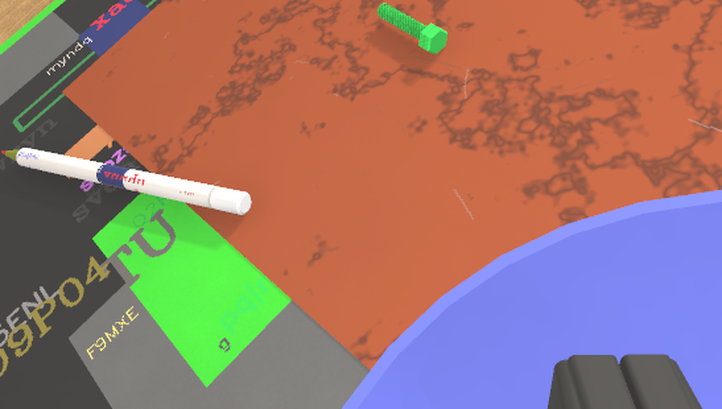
Query: Estimate the true distance between the spot at (x=709, y=243) and the spot at (x=713, y=395).
Result: 1.4 in.
Query: Looking at this photo, is the spot at (x=347, y=348) farther from the camera than the pen at (x=135, y=180)?
Result: No.
Query: Determine whether the bolt at (x=415, y=28) is positioned at a distance of less than 6 in from the camera.
Result: No.
Query: Quick one: depth of the spot at (x=284, y=112)?
Result: 10.5 in.
Query: What distance is the spot at (x=702, y=174) from the camera at?
Result: 7.8 in.
Query: the camera and the spot at (x=174, y=239) more than 20 in apart?
Result: No.
